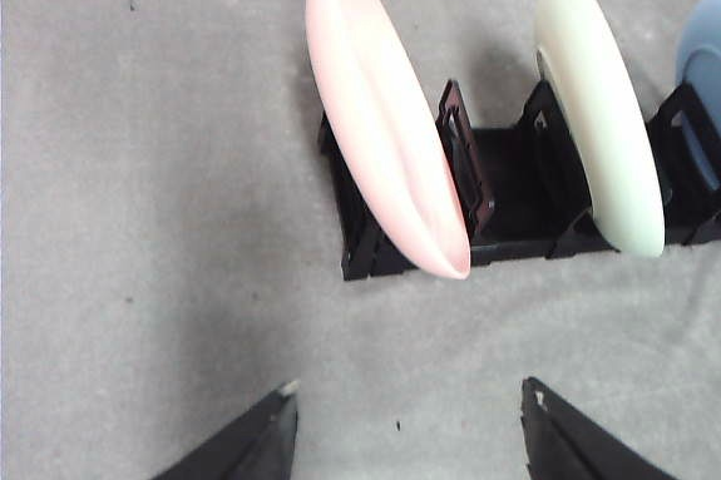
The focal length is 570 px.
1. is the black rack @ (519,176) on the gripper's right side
Yes
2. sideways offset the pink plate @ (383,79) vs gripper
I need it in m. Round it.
0.02 metres left or so.
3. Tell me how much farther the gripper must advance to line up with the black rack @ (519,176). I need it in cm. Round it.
About 35 centimetres, forward only.
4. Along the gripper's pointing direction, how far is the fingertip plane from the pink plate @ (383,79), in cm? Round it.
27 centimetres forward.
